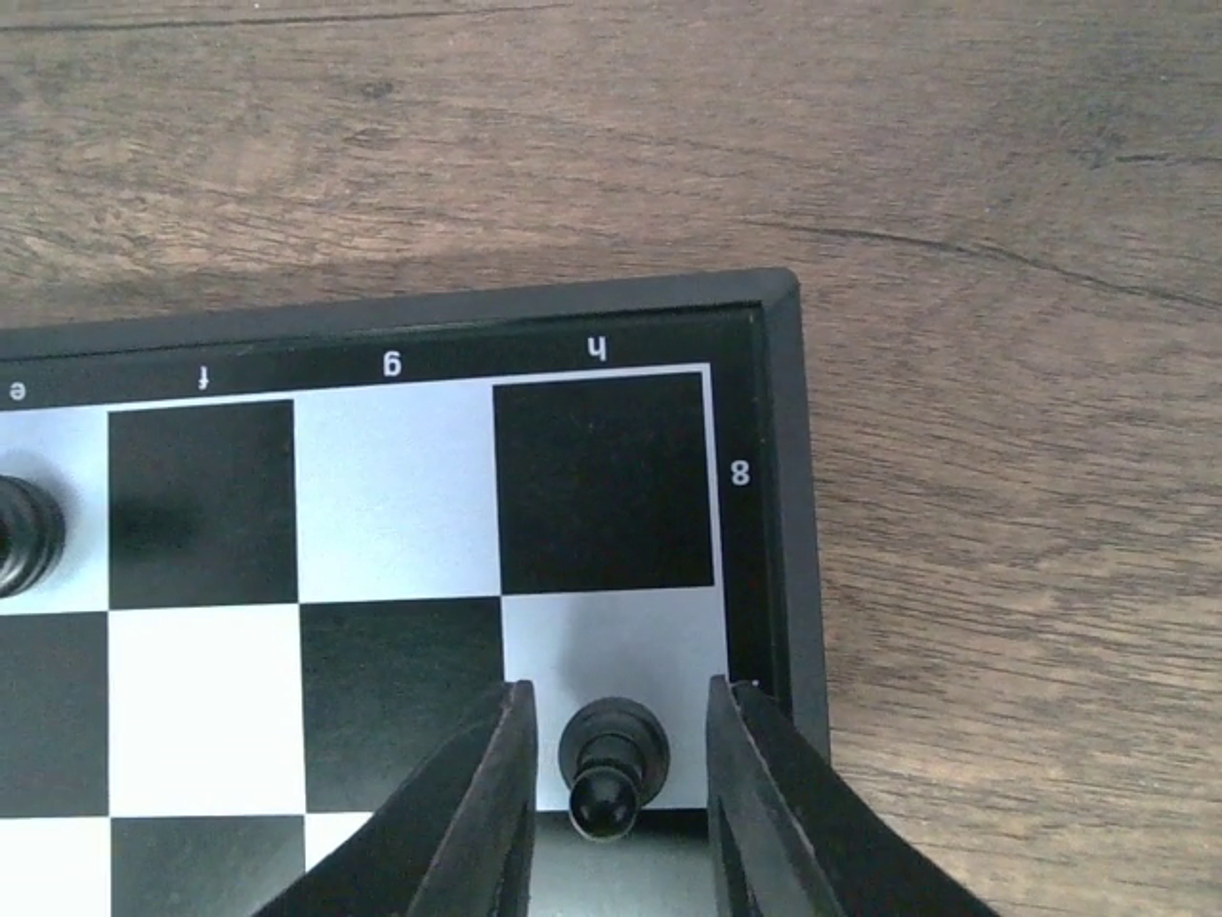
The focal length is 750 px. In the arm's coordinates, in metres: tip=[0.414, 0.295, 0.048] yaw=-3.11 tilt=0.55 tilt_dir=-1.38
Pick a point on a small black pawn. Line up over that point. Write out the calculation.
Small black pawn: pixel (613, 744)
Where the gripper would land: (624, 713)
Error right in the picture ≈ -0.001 m
Error up in the picture ≈ -0.003 m
Picture right, in the arm's axes = (cos(yaw), sin(yaw)) = (cos(-3.11), sin(-3.11)) = (-1.000, -0.032)
Picture up, in the arm's axes = (-sin(yaw), cos(yaw)) = (0.032, -1.000)
Move = error right × picture right + error up × picture up = -0.001 × (-1.000, -0.032) + (-0.003) × (0.032, -1.000) = (0.001, 0.003) m
New position = tip + move = (0.414, 0.295) + (0.001, 0.003) = (0.415, 0.298) m
Distance to move = √(0.001² + 0.003²) = 0.003 m
Already lined up (within 0.02 m)? 0.003 < 0.02, so yes
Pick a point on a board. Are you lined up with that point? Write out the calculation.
Board: pixel (350, 514)
Where the gripper would land: (624, 713)
Error right in the picture ≈ -0.042 m
Error up in the picture ≈ 0.028 m
Picture right, in the arm's axes = (cos(yaw), sin(yaw)) = (cos(-3.11), sin(-3.11)) = (-1.000, -0.032)
Picture up, in the arm's axes = (-sin(yaw), cos(yaw)) = (0.032, -1.000)
Move = error right × picture right + error up × picture up = -0.042 × (-1.000, -0.032) + 0.028 × (0.032, -1.000) = (0.043, -0.027) m
New position = tip + move = (0.414, 0.295) + (0.043, -0.027) = (0.457, 0.268) m
Distance to move = √(0.043² + (-0.027)²) = 0.051 m
Lined up (within 0.02 m)? 0.051 ≥ 0.02, so no
